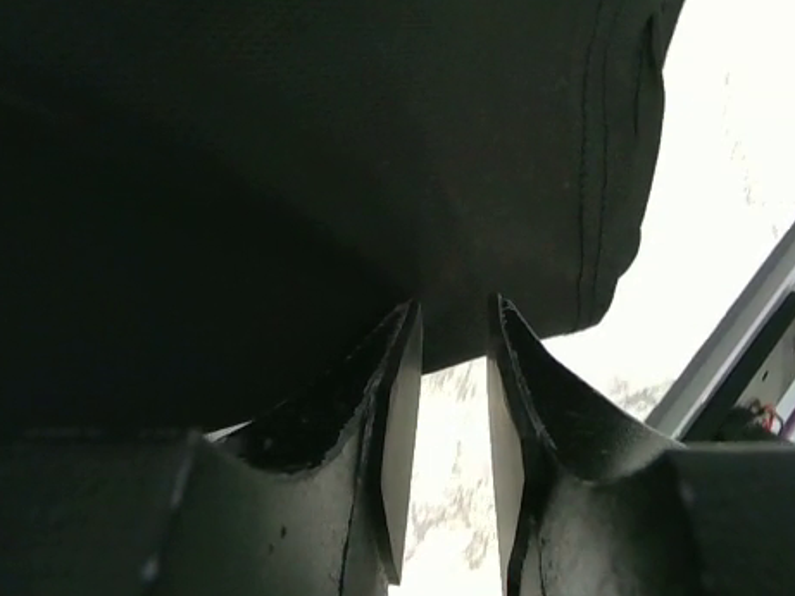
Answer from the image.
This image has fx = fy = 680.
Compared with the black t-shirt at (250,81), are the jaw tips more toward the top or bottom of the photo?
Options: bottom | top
bottom
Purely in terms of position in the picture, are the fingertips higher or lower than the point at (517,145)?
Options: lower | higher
lower
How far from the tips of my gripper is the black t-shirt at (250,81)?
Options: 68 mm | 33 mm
68 mm
